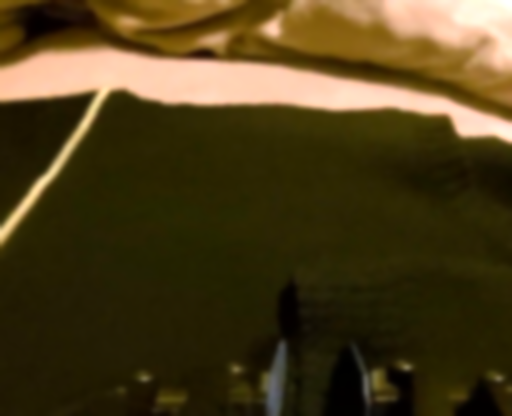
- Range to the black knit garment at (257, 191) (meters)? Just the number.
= 0.212
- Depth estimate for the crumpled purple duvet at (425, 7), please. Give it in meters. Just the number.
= 0.304
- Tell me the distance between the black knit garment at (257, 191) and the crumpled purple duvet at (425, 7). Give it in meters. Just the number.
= 0.231
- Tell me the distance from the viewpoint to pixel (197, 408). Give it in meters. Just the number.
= 0.079
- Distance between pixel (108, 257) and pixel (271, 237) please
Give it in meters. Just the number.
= 0.075
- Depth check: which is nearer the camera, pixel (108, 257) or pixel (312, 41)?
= pixel (108, 257)
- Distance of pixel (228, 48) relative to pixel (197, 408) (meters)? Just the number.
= 0.356
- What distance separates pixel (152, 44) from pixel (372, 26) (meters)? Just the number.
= 0.203
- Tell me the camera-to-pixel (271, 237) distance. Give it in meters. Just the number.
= 0.192
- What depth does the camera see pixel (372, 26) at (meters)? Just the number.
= 0.316
